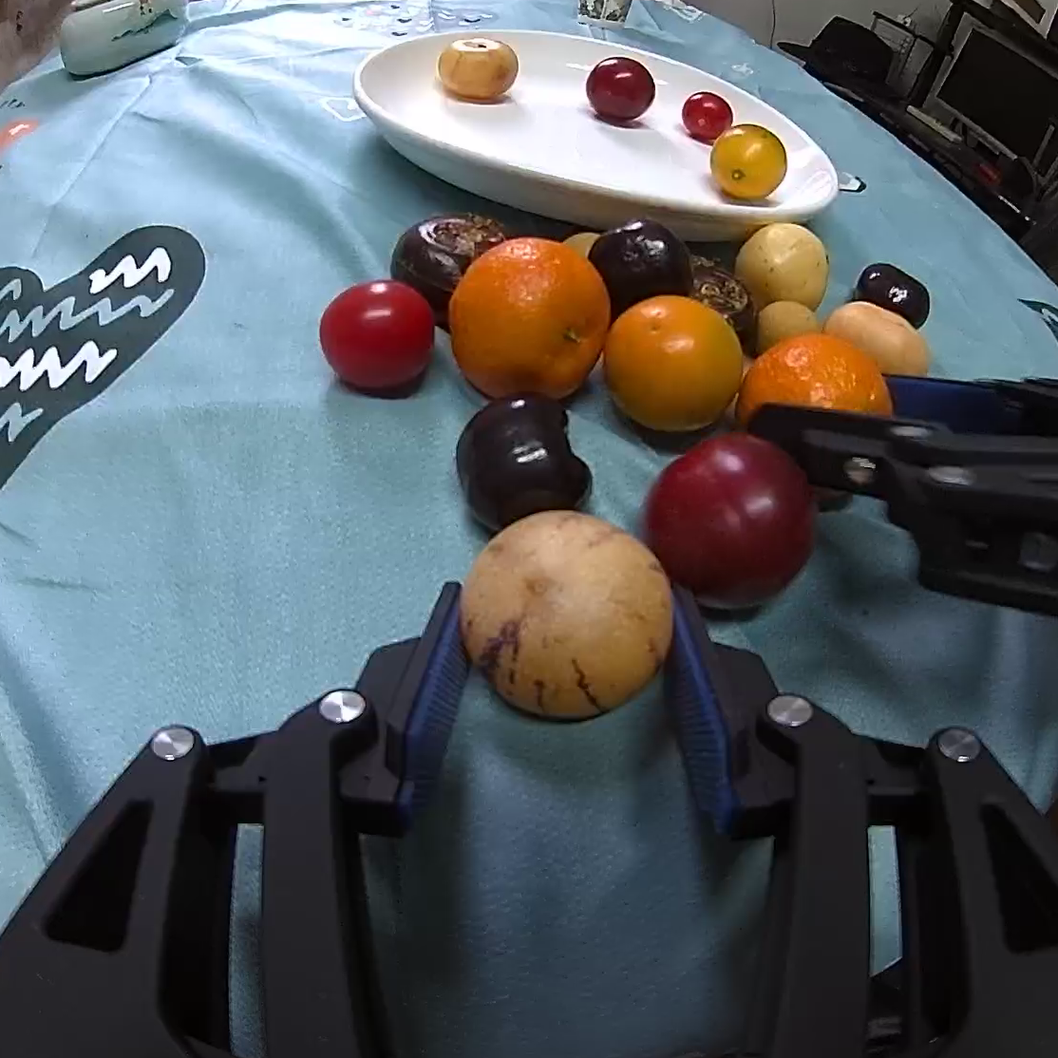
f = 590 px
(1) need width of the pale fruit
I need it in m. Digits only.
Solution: 0.040
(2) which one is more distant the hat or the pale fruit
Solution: hat
